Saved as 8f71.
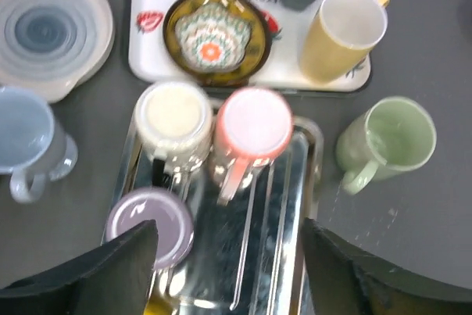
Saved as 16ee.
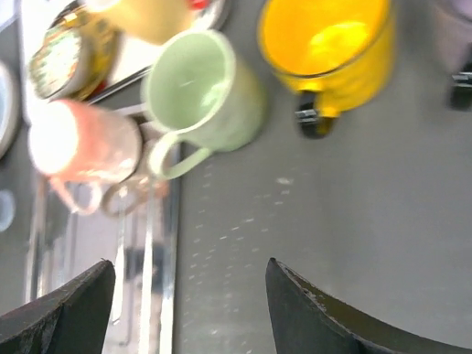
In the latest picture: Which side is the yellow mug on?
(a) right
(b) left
a
